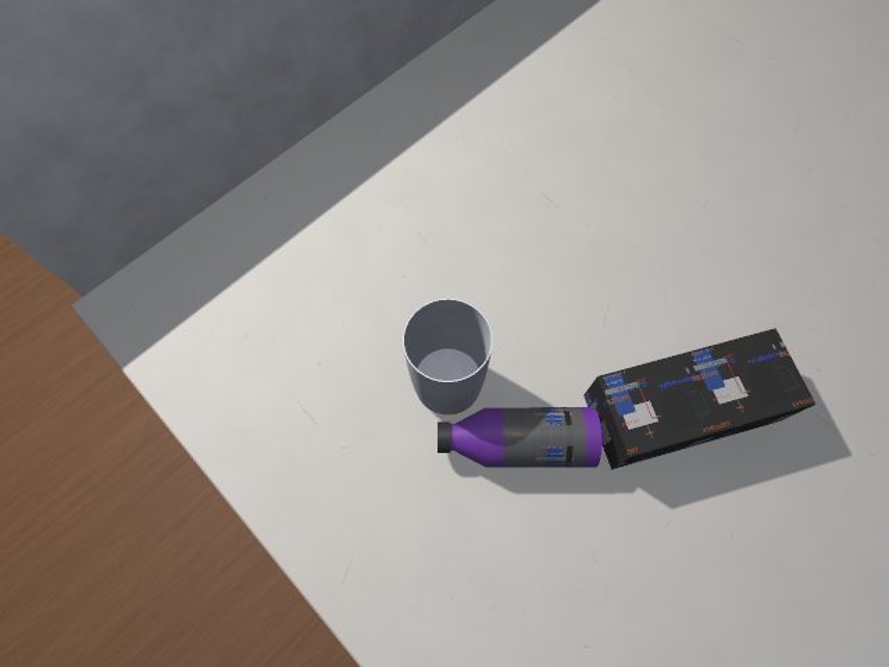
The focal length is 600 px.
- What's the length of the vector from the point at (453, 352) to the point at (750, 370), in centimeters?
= 29
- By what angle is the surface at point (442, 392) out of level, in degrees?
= 89
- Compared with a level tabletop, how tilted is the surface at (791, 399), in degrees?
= 0
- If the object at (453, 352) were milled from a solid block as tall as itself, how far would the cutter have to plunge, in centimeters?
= 11
